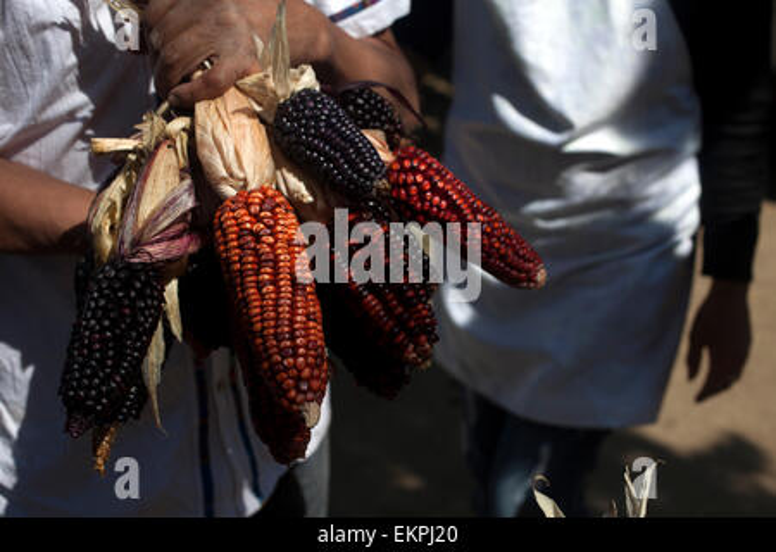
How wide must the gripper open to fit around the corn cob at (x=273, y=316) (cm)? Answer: It's about 5.2 cm across.
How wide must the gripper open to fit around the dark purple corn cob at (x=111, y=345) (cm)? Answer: It's about 5.1 cm across.
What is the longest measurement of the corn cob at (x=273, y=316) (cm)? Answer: It's 17.3 cm long.
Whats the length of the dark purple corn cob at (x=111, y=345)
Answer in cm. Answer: About 12.1 cm.
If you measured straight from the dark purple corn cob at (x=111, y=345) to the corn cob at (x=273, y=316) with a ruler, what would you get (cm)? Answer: 11.9 cm or so.
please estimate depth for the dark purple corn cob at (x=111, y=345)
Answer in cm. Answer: Looks like 83.7 cm.
